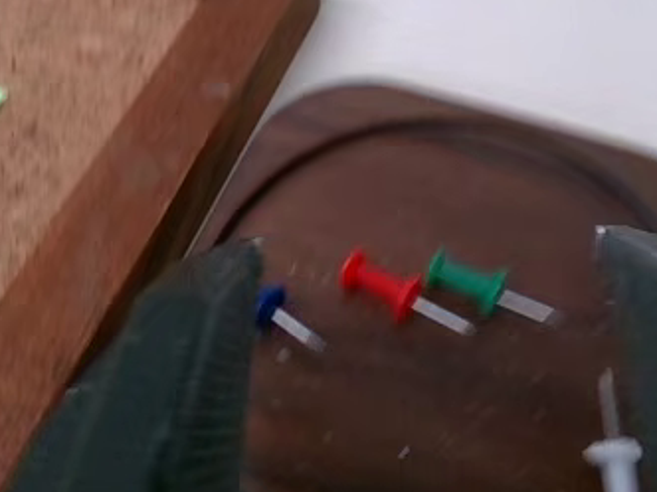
Relative to the camera, the spot at pixel (228, 36) sits at a depth of 16 cm.
Between the spot at pixel (436, 380) and the spot at pixel (236, 271), the lens is nearest to the spot at pixel (236, 271).
A string stretched from the spot at pixel (222, 368) to the spot at pixel (436, 380) would measure 5 cm.
Looking at the spot at pixel (222, 368) and the spot at pixel (151, 228), the camera sits closer to the spot at pixel (222, 368).
The distance from the camera to the spot at pixel (10, 0) is 17 cm.
The real-world distance between the spot at pixel (236, 271) and the spot at pixel (228, 36) is approximately 8 cm.
